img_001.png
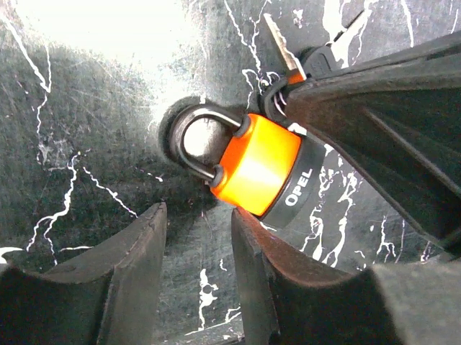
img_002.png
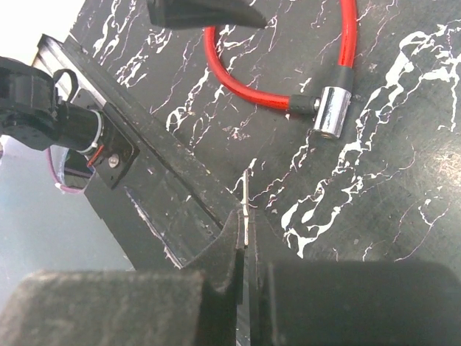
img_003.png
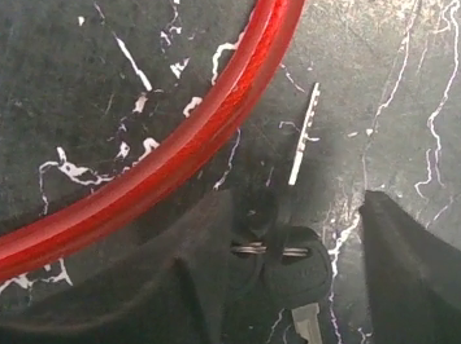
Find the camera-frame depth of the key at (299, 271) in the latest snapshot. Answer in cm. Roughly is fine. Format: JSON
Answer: {"result_cm": 18}
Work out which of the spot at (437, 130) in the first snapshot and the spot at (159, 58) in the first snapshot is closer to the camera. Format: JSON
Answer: {"result": "spot at (437, 130) in the first snapshot"}
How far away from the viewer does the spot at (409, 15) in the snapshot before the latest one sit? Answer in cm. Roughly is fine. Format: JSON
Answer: {"result_cm": 26}
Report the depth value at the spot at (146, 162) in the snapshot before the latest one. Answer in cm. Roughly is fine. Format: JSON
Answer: {"result_cm": 42}
